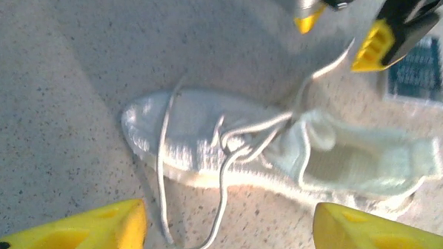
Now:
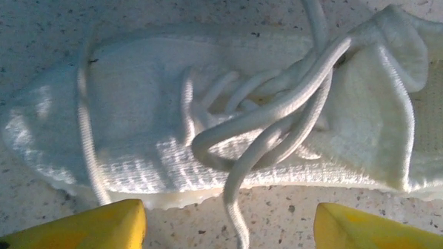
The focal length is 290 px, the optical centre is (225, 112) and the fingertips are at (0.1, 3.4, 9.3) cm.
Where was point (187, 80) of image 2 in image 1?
[222, 116]
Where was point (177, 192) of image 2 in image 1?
[197, 173]
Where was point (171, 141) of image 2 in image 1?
[204, 141]
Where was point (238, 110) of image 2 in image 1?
[241, 136]
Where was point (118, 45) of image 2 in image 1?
[193, 90]
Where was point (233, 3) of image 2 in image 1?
[262, 88]
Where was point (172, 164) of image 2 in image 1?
[201, 153]
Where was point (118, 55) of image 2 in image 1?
[192, 95]
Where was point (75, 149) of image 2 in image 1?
[153, 134]
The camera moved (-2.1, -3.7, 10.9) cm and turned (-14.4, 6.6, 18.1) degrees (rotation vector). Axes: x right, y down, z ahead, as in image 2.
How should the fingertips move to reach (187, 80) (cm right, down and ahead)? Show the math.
Match in image 1: (222, 116)
Lens distortion: small
With the camera's turn undone = (222, 116) rotated by (14.4, -6.6, -18.1) degrees = (178, 49)
Disparity in y = 49 - 80 = -31 px
Pixels from centre = 49 - 112 = -63 px
Depth = (focal length * move down - pixels from centre * move ahead) / disparity = (290 * (-3.7) - (-63) * 10.9) / (-31) = (-1073 - (-686.7)) / (-31) = -386.3 / (-31) = 12.5 cm
Right of the camera = (x - centre x) * depth / focal length = (187 - 225) * 12.5 / 290 = -1.6 cm
Down from the camera = (y - centre y) * depth / focal length = (80 - 112) * 12.5 / 290 = -1.4 cm
From the fingertips = (right, down, depth) - fingertips = (-1.6, -1.4, 12.5) - (0.1, 3.4, 9.3) = (-1.7, -4.8, 3.2) cm
Would closing now pinch that exact spot? no
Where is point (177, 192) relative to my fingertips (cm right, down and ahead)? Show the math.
Match in image 1: (197, 173)
Lens distortion: small
With the camera's turn undone = (197, 173) rotated by (14.4, -6.6, -18.1) degrees = (173, 112)
Disparity in y = 112 - 192 = -80 px
Pixels from centre = 112 - 112 = 0 px
Depth = (focal length * move down - pixels from centre * move ahead) / disparity = (290 * (-3.7) - 0 * 10.9) / (-80) = (-1073 - 0) / (-80) = -1073 / (-80) = 13.4 cm
Right of the camera = (x - centre x) * depth / focal length = (177 - 225) * 13.4 / 290 = -2.2 cm
Down from the camera = (y - centre y) * depth / focal length = (192 - 112) * 13.4 / 290 = 3.7 cm
From the fingertips = (right, down, depth) - fingertips = (-2.2, 3.7, 13.4) - (0.1, 3.4, 9.3) = (-2.3, 0.3, 4.1) cm
Would closing now pinch that exact spot? no
